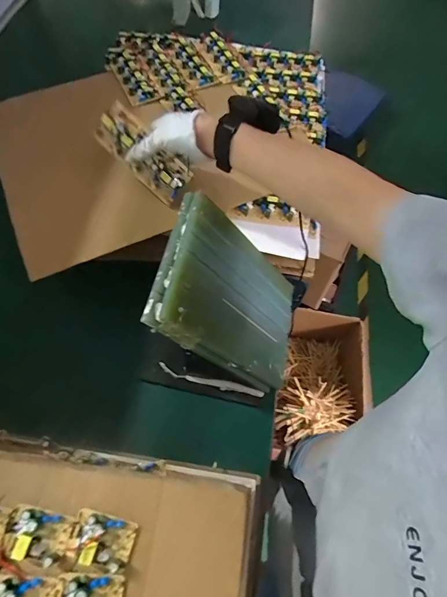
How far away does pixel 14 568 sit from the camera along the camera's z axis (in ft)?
0.93

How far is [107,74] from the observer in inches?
26.25

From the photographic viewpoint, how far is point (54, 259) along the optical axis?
49.6 cm

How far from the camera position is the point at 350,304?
1.15 meters

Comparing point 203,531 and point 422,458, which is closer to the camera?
point 422,458

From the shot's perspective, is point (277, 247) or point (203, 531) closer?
point (203, 531)

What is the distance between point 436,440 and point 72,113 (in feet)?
2.28

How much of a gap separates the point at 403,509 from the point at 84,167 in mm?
585

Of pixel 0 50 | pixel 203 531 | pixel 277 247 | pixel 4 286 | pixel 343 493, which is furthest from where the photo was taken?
pixel 0 50

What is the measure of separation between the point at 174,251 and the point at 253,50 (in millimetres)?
558

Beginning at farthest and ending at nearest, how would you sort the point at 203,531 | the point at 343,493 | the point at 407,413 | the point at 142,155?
the point at 142,155, the point at 203,531, the point at 343,493, the point at 407,413

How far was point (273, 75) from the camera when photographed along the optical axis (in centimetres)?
69.7

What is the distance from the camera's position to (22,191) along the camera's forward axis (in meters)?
0.55

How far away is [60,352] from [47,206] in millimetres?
425

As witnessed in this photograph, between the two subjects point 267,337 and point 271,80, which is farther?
point 271,80

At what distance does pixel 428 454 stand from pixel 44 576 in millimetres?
302

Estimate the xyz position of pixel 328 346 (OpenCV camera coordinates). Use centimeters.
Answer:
(37.5, 17.2, 127.4)

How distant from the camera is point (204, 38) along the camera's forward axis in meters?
0.70

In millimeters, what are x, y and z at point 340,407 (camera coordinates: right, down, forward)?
(351, 326, 1073)

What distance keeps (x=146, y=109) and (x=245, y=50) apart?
0.25 m

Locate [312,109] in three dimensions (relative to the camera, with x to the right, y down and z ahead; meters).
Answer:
(0.163, -0.345, 0.654)

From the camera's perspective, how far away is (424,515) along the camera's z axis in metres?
0.20

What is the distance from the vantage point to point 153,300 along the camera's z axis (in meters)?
0.38
